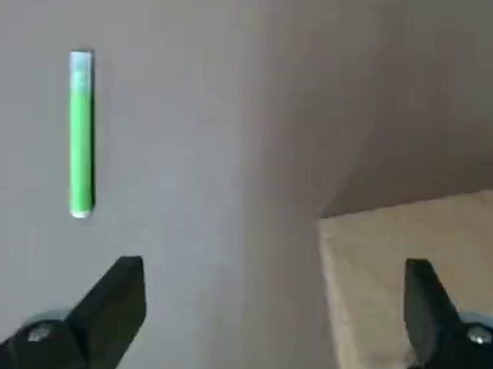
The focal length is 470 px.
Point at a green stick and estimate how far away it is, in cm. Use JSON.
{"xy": [81, 134], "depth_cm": 36.5}
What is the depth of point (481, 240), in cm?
29.8
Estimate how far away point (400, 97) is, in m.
0.376
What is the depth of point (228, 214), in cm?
37.8
